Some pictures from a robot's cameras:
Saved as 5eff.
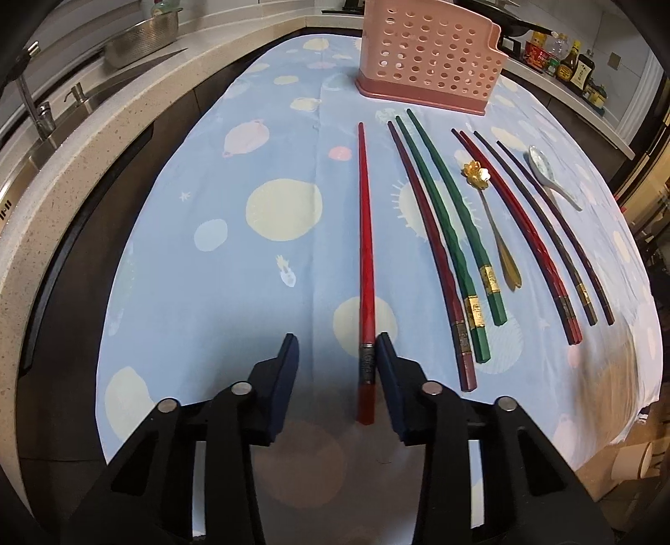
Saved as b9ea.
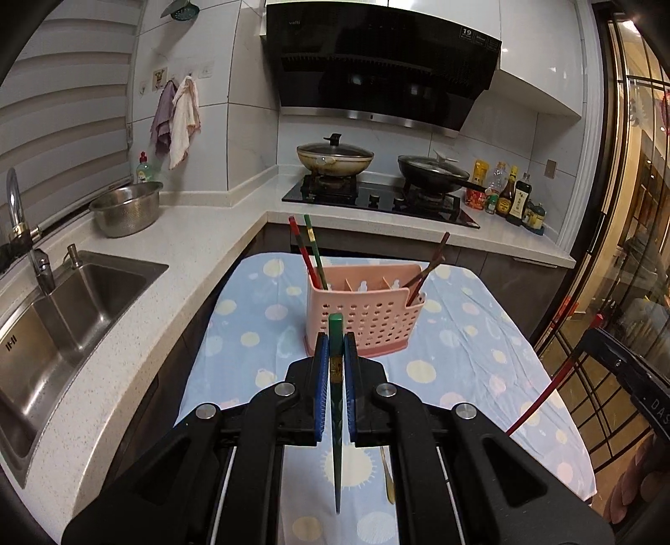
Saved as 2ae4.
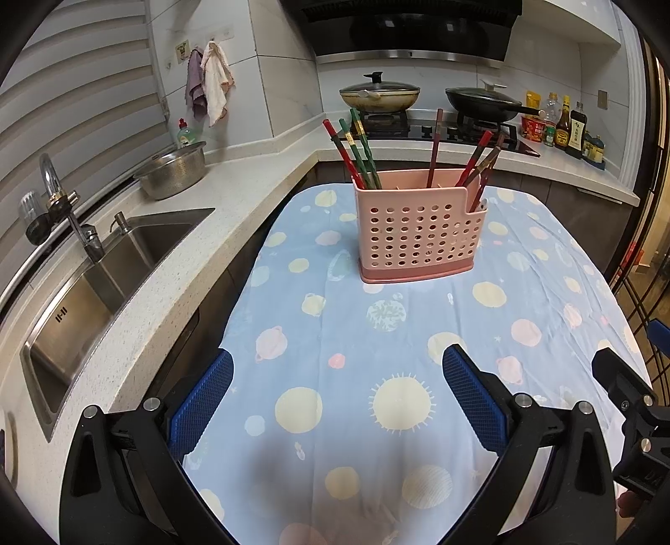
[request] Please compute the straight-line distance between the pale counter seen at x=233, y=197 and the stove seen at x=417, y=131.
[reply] 709 millimeters
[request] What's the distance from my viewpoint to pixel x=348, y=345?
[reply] 302 millimeters
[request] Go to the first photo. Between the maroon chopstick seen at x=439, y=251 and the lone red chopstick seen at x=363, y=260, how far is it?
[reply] 50 millimeters
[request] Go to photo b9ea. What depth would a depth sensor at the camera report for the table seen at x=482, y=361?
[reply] 424 millimeters
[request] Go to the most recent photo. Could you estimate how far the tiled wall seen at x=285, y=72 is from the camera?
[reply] 746 millimeters
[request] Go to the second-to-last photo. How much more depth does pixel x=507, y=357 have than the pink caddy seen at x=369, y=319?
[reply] 60 millimeters
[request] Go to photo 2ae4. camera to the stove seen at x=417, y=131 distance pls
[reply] 833 millimeters
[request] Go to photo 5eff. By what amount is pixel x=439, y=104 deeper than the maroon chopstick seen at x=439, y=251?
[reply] 104 millimeters
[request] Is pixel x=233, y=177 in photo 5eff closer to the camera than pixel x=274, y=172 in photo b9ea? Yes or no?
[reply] yes
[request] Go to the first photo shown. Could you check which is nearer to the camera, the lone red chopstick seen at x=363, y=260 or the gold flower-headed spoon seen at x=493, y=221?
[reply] the lone red chopstick
